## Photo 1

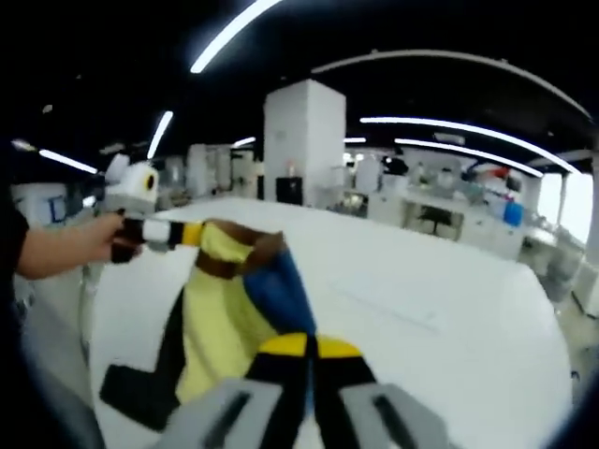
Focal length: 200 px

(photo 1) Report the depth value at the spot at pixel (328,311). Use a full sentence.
In camera coordinates, the spot at pixel (328,311) has a depth of 0.4 metres.

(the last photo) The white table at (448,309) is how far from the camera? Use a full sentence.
Relative to the camera, the white table at (448,309) sits at a depth of 0.3 metres.

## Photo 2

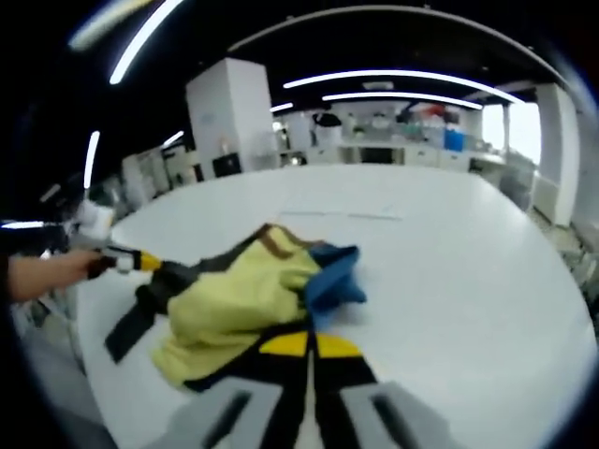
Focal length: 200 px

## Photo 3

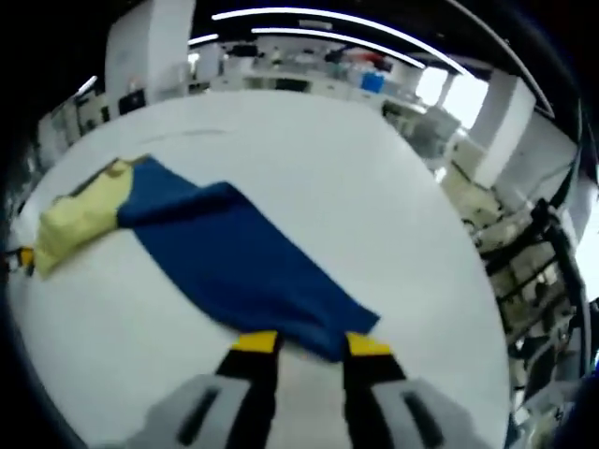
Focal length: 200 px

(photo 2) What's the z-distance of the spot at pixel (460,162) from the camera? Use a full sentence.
The image puts the spot at pixel (460,162) at a depth of 1.6 metres.

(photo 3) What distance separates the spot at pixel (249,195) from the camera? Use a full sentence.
Relative to the camera, the spot at pixel (249,195) sits at a depth of 0.2 metres.

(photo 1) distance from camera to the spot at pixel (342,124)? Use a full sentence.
The distance from the camera to the spot at pixel (342,124) is 2.9 metres.

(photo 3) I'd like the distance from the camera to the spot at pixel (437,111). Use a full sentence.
In camera coordinates, the spot at pixel (437,111) has a depth of 1.6 metres.

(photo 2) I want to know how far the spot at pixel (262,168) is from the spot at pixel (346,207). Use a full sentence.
The direct distance between the spot at pixel (262,168) and the spot at pixel (346,207) works out to 2.7 metres.

